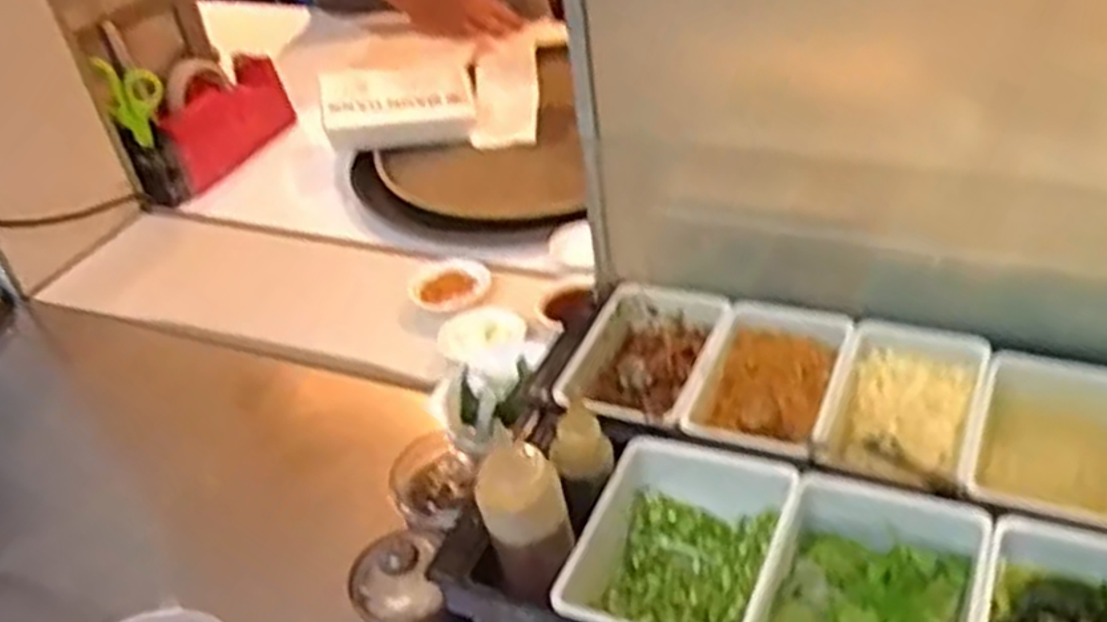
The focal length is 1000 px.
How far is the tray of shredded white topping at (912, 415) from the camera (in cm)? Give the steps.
Opposite edges: (920, 327), (879, 480)
Physical span: about 10.5 cm
Apparent span = sqrt((920 - 879)^2 + (480 - 327)^2) = 158 px
Depth = focal length * physical span / apparent span = 1000 * 10.5 / 158 = 66.5 cm
